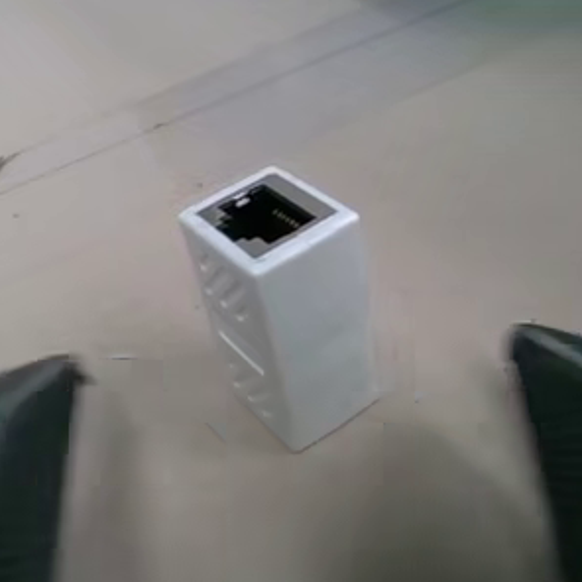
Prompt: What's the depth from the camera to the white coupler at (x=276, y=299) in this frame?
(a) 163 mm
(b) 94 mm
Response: b

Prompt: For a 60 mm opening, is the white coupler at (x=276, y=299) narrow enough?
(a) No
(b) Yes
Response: b

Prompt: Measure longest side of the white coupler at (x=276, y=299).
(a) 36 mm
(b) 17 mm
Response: a

